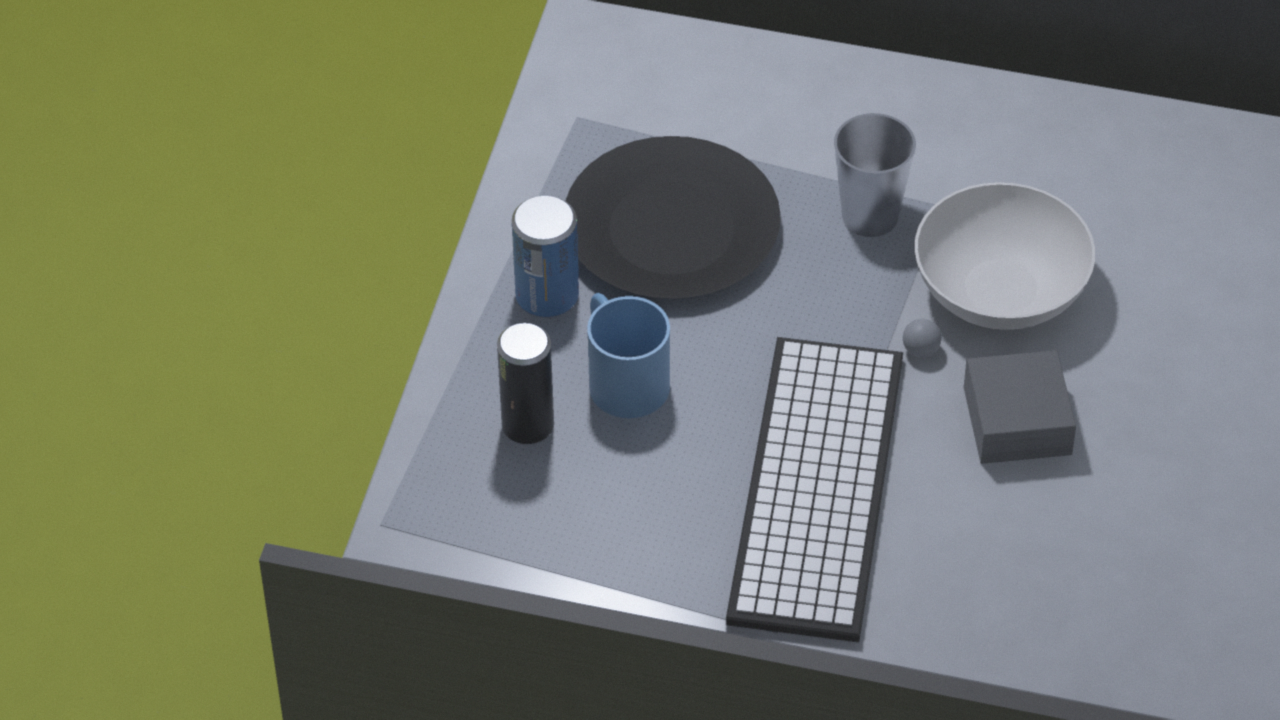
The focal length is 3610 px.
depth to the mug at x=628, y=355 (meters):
3.68
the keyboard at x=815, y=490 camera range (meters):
3.56
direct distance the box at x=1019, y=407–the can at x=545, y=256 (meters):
0.50
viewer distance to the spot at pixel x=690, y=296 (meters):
3.71
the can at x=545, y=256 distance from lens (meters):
3.64
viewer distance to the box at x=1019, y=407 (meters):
3.58
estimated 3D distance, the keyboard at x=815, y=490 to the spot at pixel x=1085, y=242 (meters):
0.41
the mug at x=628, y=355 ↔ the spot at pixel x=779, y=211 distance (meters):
0.24
